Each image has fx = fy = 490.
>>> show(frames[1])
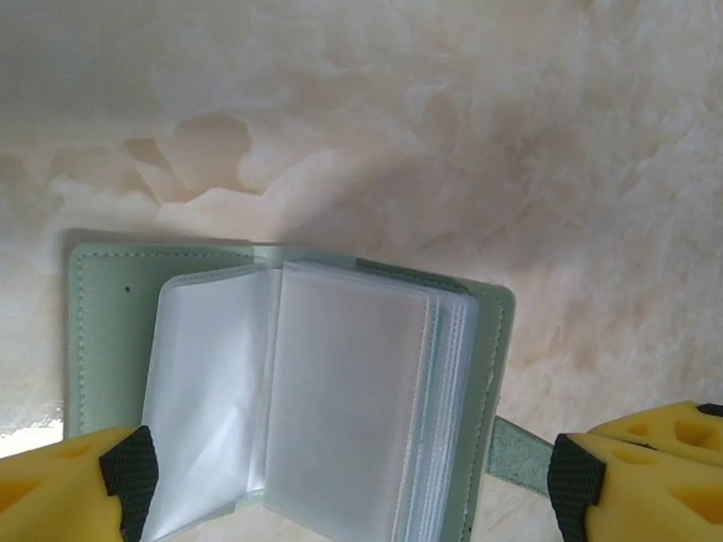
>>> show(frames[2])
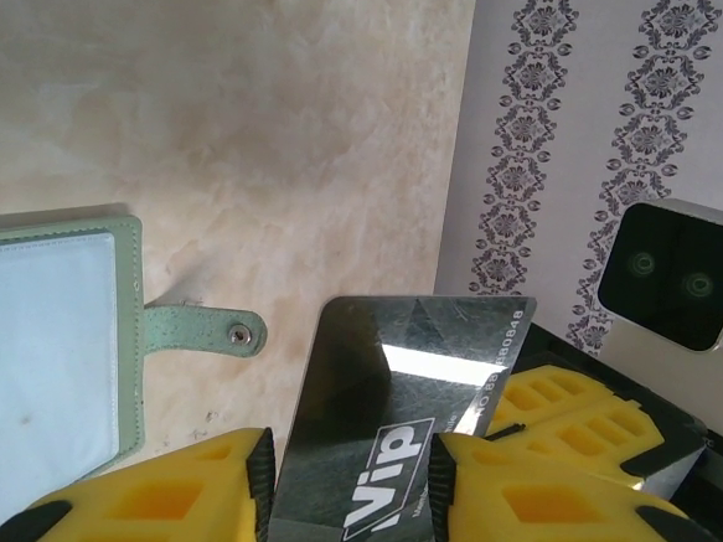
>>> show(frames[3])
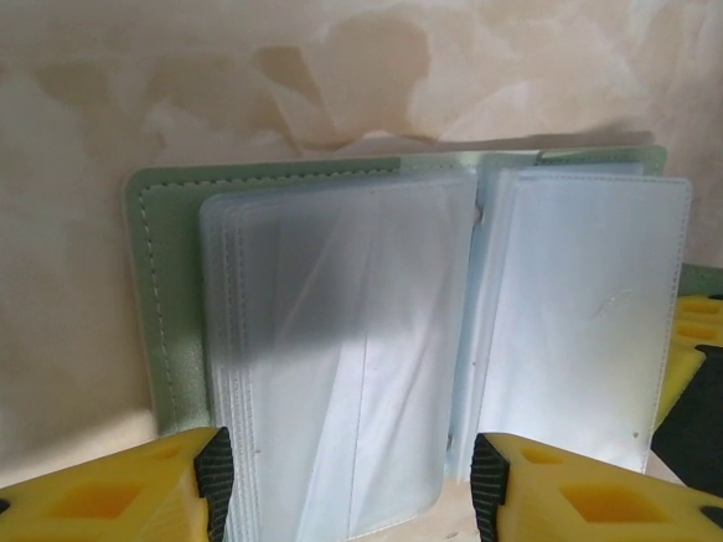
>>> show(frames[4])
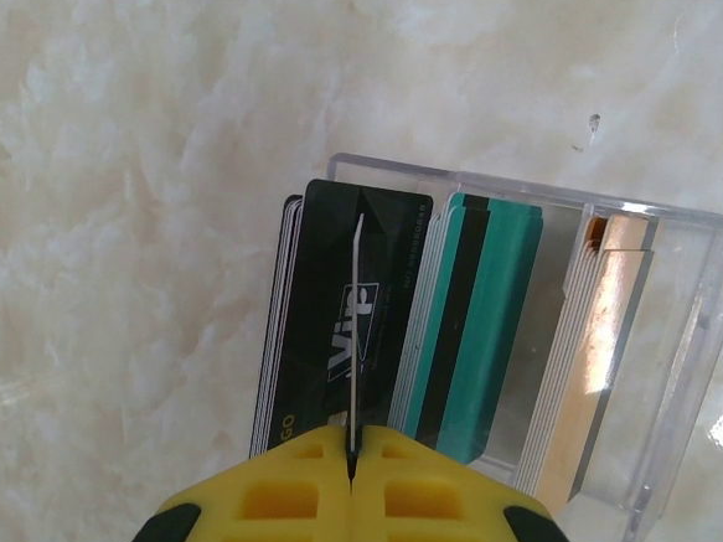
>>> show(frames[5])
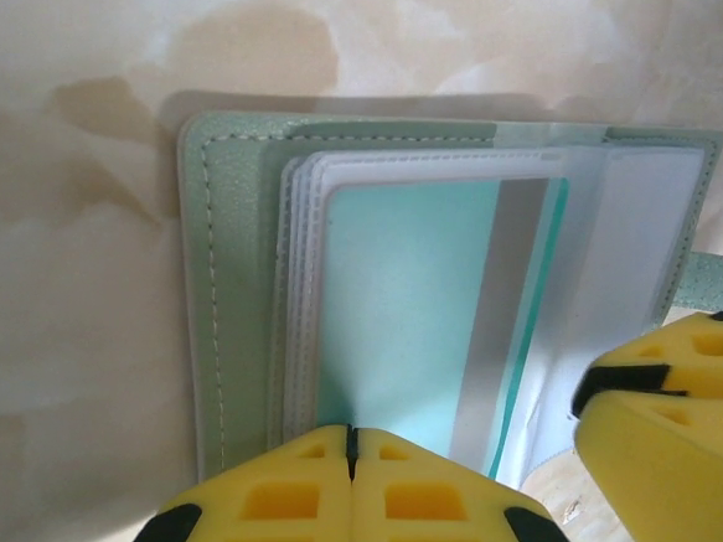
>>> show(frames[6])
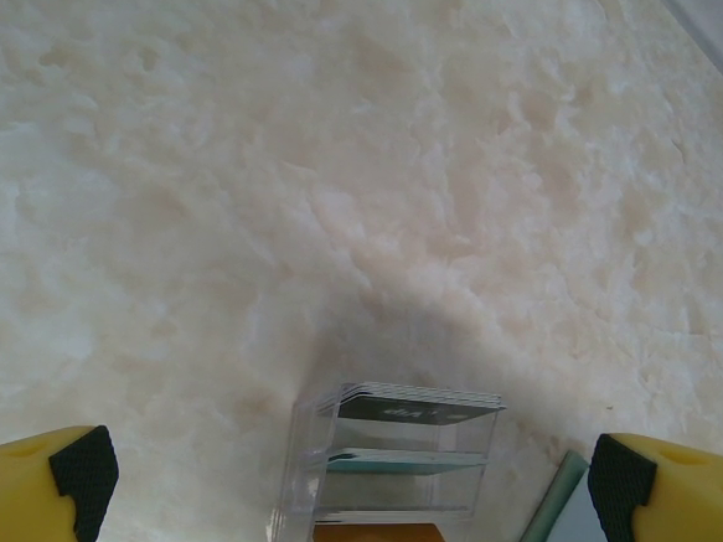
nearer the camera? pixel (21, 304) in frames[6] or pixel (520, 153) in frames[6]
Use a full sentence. Of pixel (21, 304) in frames[6] and pixel (520, 153) in frames[6], the camera is closer to pixel (21, 304) in frames[6].
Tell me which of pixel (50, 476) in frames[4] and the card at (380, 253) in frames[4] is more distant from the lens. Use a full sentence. Between the card at (380, 253) in frames[4] and pixel (50, 476) in frames[4], the one that lies farther from the camera is pixel (50, 476) in frames[4].
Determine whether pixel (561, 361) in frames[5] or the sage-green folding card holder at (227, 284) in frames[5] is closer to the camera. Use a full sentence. Between pixel (561, 361) in frames[5] and the sage-green folding card holder at (227, 284) in frames[5], the one closer to the camera is the sage-green folding card holder at (227, 284) in frames[5].
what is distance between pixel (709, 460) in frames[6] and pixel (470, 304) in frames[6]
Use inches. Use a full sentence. Pixel (470, 304) in frames[6] lies at a distance from pixel (709, 460) in frames[6] of about 11.1 inches.
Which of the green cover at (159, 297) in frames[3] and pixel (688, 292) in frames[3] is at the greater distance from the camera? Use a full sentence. Ranking the green cover at (159, 297) in frames[3] and pixel (688, 292) in frames[3] by depth, the farther comes out as pixel (688, 292) in frames[3].
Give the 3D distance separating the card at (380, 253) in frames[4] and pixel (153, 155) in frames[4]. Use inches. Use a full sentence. The Euclidean distance from the card at (380, 253) in frames[4] to pixel (153, 155) in frames[4] measures 5.9 inches.
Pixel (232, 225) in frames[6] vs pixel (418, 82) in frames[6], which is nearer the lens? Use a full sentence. When pixel (232, 225) in frames[6] and pixel (418, 82) in frames[6] are compared by distance to the camera, the closer is pixel (232, 225) in frames[6].
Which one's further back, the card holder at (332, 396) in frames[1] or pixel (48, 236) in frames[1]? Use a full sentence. Between the card holder at (332, 396) in frames[1] and pixel (48, 236) in frames[1], the more distant from the lens is the card holder at (332, 396) in frames[1].
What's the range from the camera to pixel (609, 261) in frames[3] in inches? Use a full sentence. Pixel (609, 261) in frames[3] has a depth from the camera of 5.5 inches.
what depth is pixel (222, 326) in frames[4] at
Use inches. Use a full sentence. The estimated depth of pixel (222, 326) in frames[4] from the camera is 9.1 inches.
